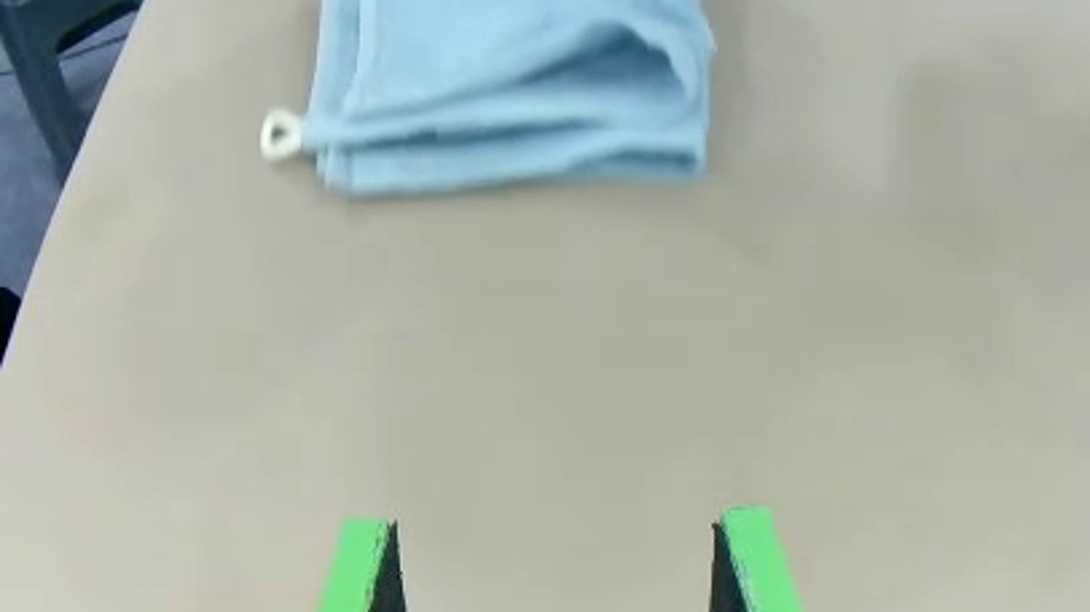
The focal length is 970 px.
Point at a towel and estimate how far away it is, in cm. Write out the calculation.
Location: (514, 33)
Edges: (320, 17), (702, 17)
Size in the image = 702 - 320 = 382 px
True size: about 16.8 cm
Depth = focal length * true size / size in the image = 970 * 16.8 / 382 = 42.7 cm
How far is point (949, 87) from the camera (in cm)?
44.0
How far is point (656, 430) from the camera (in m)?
0.355
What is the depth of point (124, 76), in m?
0.456
